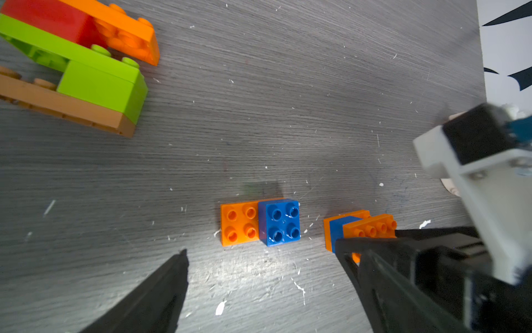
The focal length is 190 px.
Prompt: To widen the gap between the blue brick seen at (278, 212) and the orange brick seen at (128, 33) by nudging only the orange brick seen at (128, 33), which side of the orange brick seen at (128, 33) do you touch, right or left, in the camera's view?
Response: Right

Prompt: If something is placed just left of the orange brick seen at (128, 33) in the picture, is it on the side of the orange brick seen at (128, 33) that faces the blue brick seen at (278, 212)?
Response: No

Prompt: Which has less clearance from the photo's bottom edge, the blue brick seen at (278, 212) or the orange brick seen at (128, 33)?
Response: The blue brick

Prompt: With y measured upward from the image's bottom edge, which of the orange brick seen at (128, 33) or the blue brick seen at (278, 212) comes first when sorting by y descending?
Response: The orange brick

